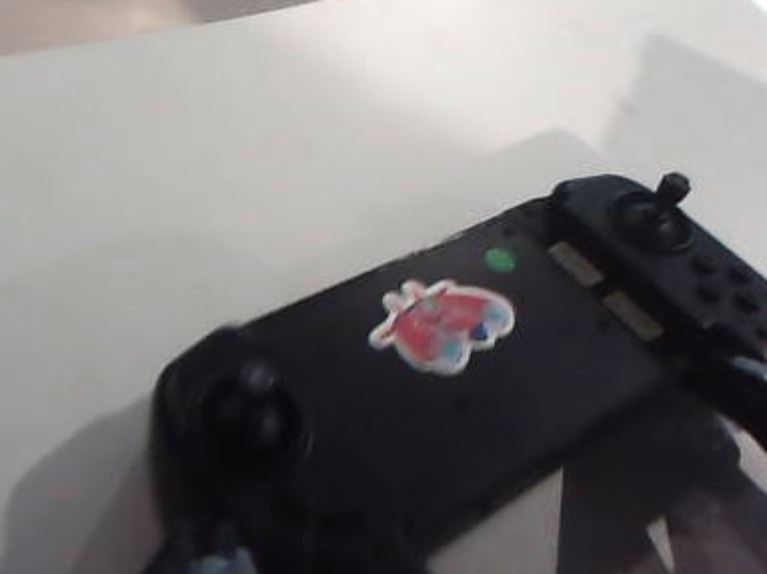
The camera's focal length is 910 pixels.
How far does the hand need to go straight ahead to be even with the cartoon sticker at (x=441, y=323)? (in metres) 0.169 m
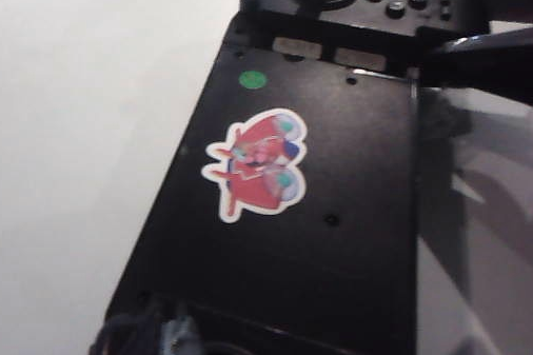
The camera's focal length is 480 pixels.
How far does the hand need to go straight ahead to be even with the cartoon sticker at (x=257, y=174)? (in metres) 0.066 m
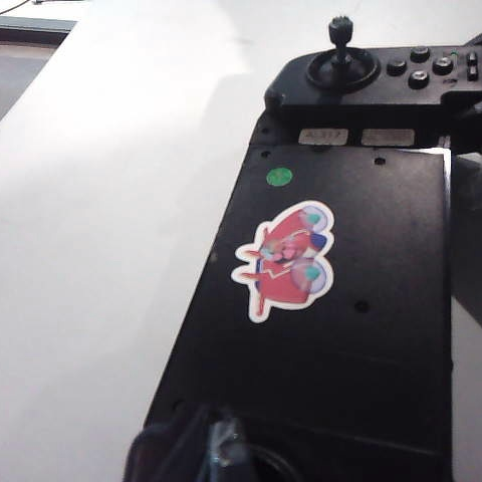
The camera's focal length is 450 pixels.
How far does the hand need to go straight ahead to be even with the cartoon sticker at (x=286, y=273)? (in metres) 0.061 m
